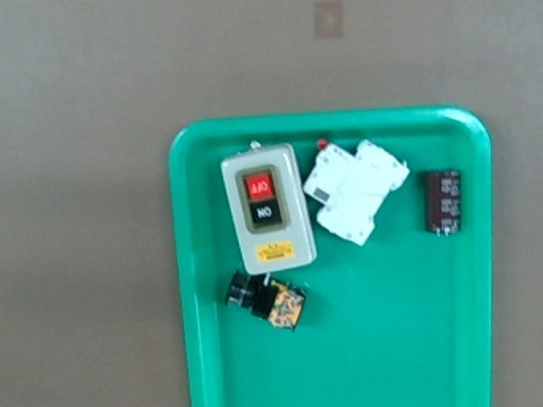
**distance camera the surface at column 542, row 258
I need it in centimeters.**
I'd estimate 51.4 cm.

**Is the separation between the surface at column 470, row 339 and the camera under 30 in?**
yes

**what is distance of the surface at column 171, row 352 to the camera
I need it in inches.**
Roughly 22.5 in from the viewpoint.

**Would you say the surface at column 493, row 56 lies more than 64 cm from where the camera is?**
no

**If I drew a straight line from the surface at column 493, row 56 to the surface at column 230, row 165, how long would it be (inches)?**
Around 9.0 in, point to point.

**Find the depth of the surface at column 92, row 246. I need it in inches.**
I'd estimate 22.3 in.

